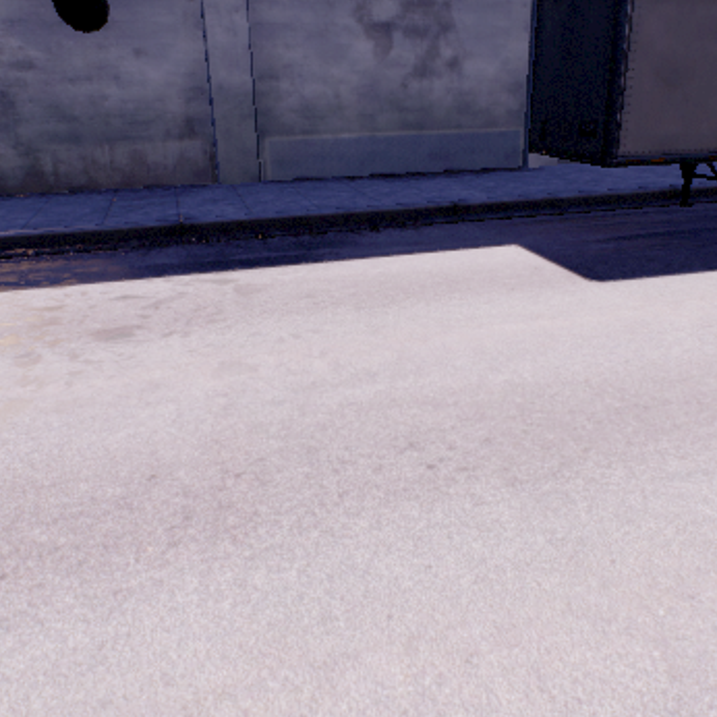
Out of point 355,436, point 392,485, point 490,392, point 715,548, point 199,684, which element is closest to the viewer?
point 199,684

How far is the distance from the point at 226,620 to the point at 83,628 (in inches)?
27.0

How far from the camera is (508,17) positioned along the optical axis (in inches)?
624

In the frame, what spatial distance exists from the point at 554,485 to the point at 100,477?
9.86ft

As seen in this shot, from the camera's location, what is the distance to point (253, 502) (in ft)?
13.9

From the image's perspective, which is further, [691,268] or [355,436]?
[691,268]

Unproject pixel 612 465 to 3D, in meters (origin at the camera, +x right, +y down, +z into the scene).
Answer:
(1.73, 0.71, 4.49)

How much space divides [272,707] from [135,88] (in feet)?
47.1

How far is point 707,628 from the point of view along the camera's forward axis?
10.4 feet

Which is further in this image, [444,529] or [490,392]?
[490,392]

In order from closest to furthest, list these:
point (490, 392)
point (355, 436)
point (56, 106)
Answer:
point (355, 436) < point (490, 392) < point (56, 106)

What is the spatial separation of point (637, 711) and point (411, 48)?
1557 centimetres

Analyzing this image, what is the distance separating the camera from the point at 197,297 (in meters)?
8.23

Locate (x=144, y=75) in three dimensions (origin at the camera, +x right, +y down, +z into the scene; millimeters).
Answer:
(-4660, -6195, 14306)

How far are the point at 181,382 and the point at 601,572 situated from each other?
12.6 feet

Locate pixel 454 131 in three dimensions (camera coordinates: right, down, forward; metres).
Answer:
(2.48, -5.83, 16.57)

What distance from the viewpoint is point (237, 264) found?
31.7ft

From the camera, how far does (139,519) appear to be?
413 cm

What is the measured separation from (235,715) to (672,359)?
16.2ft

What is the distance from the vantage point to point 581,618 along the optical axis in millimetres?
3270

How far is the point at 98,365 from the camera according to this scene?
634 centimetres

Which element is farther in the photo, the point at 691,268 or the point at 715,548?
the point at 691,268

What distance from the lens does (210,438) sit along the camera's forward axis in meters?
5.01
